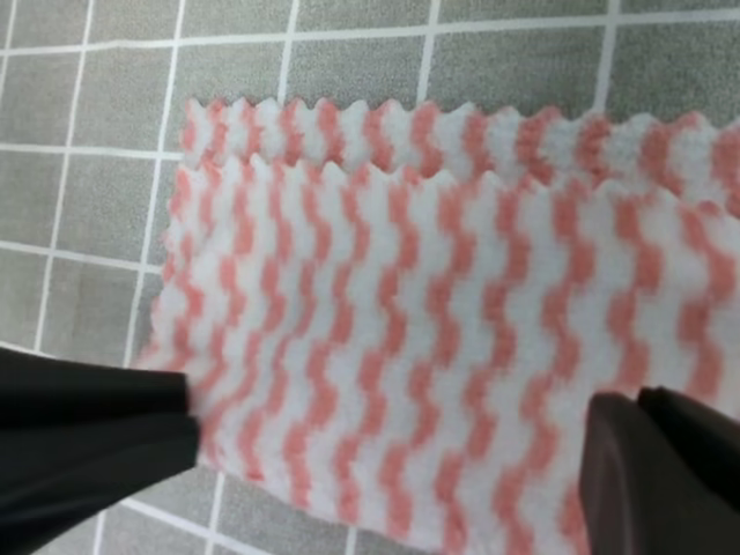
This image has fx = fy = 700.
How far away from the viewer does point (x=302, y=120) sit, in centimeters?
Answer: Somewhere near 21.2cm.
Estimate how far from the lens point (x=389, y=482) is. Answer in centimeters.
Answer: Roughly 15.4cm from the viewpoint.
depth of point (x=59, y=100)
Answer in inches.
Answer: The camera is 10.6in from point (x=59, y=100).
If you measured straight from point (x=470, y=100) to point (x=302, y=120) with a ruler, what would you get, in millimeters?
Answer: approx 53mm
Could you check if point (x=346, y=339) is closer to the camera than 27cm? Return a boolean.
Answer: True
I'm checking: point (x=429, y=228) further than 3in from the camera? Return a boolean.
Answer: True
